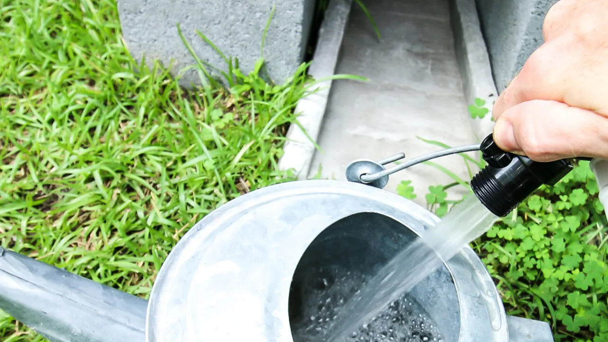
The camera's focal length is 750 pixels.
From where this photo was taken, how far away is the black hose nozzle seen at (513, 177)? Use a full sentence.
The black hose nozzle seen at (513, 177) lies at roughly 39.0 cm from the camera.
The galvanized metal watering can seen at (236, 341) — depth? Use a full sentence.
The range from the camera to the galvanized metal watering can seen at (236, 341) is 42.3 cm.
Judging from the image, how far is the black hose nozzle seen at (513, 177) from the spot at pixel (405, 35)? Use a full sentence.
The distance separating the black hose nozzle seen at (513, 177) and the spot at pixel (405, 35) is roughly 70.1 cm.
